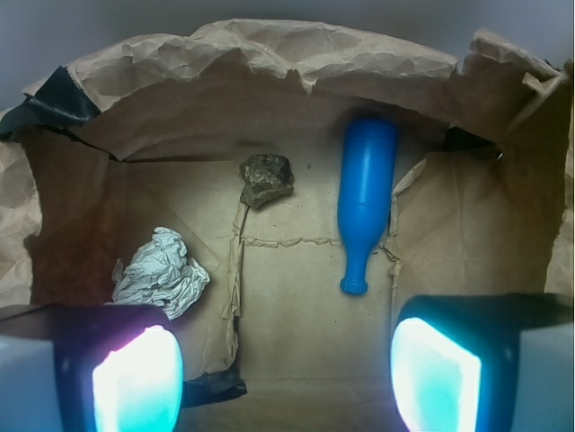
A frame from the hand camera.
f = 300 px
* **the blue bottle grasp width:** 1.3 inches
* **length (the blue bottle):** 4.4 inches
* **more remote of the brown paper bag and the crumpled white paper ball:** the crumpled white paper ball
